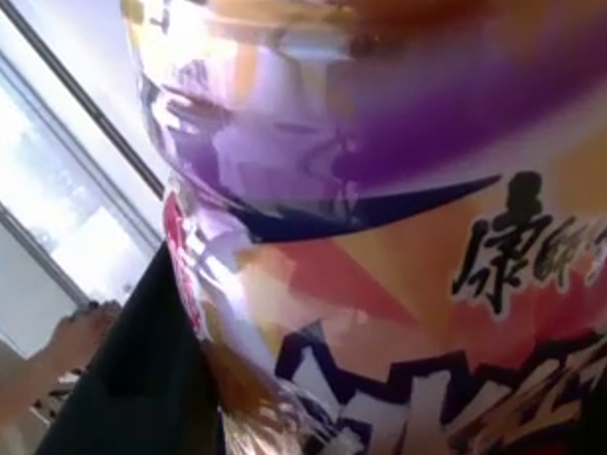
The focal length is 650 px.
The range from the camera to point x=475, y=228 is 6.4 cm.
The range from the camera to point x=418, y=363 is 7.0 cm.
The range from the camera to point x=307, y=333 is 7.1 cm.
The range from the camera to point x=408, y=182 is 6.1 cm.
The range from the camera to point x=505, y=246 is 6.5 cm.
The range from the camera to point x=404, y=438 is 7.5 cm.
